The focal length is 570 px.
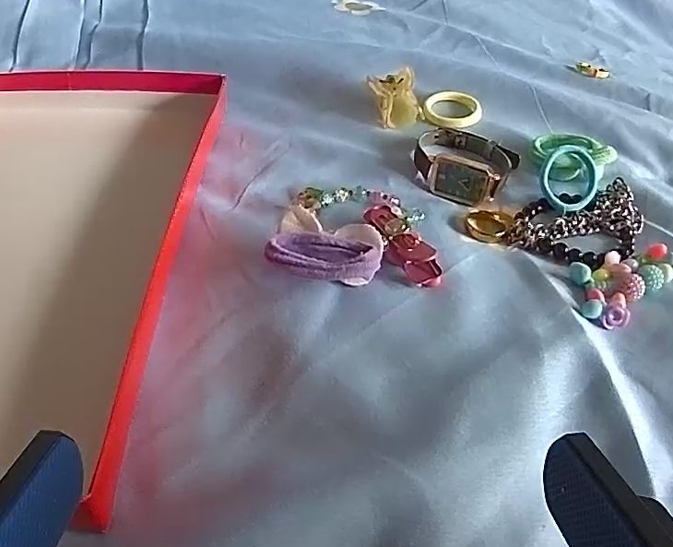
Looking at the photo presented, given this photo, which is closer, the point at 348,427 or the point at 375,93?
the point at 348,427

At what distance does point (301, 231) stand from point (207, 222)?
49 millimetres

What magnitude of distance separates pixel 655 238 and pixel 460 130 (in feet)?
0.45

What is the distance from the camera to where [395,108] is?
353 mm

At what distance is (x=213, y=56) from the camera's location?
414 millimetres

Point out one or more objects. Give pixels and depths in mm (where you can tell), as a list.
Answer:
- watch [460,173]: 302 mm
- dark chain [587,225]
- purple hair tie [321,257]
- shallow red box [154,306]: 218 mm
- blue ring [566,176]
- bead bracelet [624,279]

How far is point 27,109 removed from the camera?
13.89 inches

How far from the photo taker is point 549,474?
10.7 centimetres

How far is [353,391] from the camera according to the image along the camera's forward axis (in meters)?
0.20

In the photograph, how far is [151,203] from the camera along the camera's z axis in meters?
0.29

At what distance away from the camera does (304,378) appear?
0.684 ft

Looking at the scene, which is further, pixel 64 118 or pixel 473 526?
pixel 64 118

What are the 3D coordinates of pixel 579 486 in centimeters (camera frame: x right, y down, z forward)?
(4.5, 3.9, 9.4)

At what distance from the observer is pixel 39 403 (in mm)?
199

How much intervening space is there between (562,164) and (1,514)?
1.040 ft

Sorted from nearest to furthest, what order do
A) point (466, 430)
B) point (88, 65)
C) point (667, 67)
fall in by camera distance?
point (466, 430)
point (88, 65)
point (667, 67)

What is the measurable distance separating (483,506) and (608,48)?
19.51 inches

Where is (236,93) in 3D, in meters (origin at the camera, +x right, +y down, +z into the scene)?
(-0.071, -0.130, 0.393)
